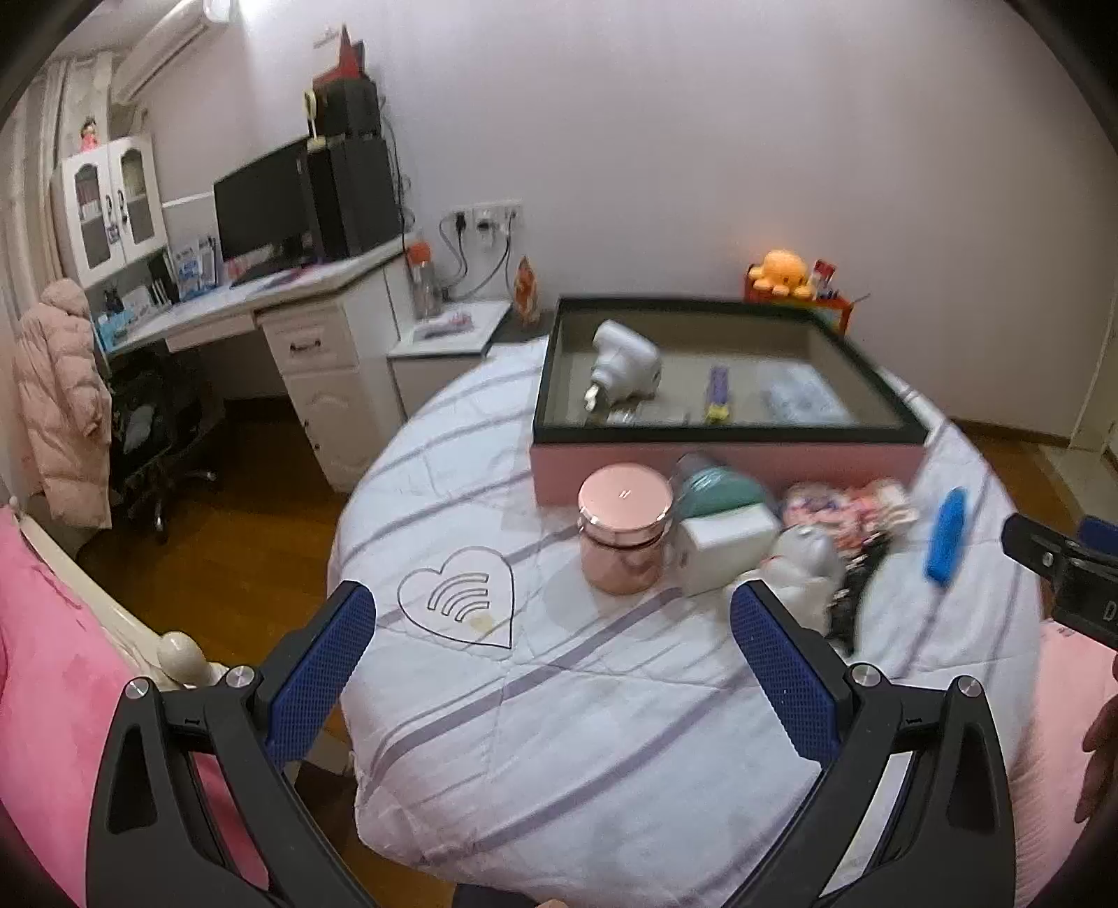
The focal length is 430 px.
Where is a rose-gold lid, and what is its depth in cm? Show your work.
Position in the image: (622, 499)
Opposite edges: (579, 509), (672, 499)
Apparent size = sqrt((672 - 579)^2 + (509 - 499)^2) = 94 px
Physical size ≈ 4.4 cm
Distance from the camera = focal length * physical size / apparent size = 430 * 4.4 / 94 = 20.1 cm
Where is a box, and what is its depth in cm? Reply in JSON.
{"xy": [812, 411], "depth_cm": 27.1}
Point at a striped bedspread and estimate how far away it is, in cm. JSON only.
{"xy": [553, 739], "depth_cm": 15.6}
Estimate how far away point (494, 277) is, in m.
1.367
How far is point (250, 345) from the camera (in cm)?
167.5
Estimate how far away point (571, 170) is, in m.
1.112
